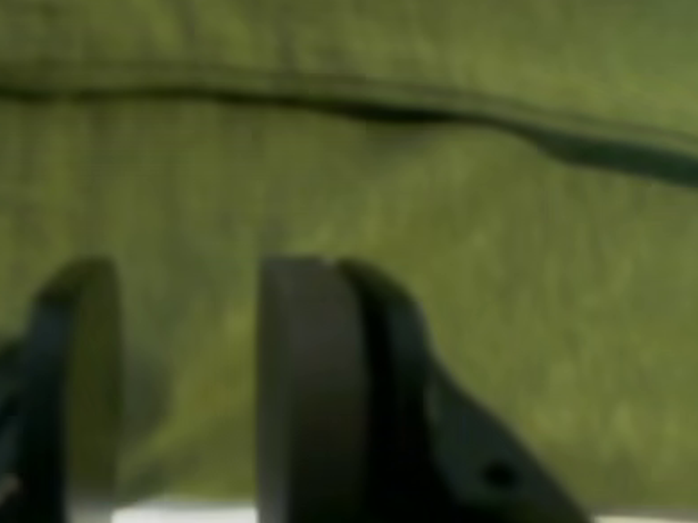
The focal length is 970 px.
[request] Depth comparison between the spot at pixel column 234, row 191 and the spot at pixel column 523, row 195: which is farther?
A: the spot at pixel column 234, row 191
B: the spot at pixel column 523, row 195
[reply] B
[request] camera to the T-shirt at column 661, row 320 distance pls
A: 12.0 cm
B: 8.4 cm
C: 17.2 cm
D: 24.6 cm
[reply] C
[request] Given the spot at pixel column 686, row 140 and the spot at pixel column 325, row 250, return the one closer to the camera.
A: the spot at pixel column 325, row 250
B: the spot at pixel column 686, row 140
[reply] A
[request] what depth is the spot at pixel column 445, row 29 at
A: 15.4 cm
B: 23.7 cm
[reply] A
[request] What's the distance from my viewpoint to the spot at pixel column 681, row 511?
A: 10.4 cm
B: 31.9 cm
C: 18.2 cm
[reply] C
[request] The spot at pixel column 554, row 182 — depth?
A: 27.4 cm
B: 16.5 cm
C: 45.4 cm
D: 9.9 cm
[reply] B
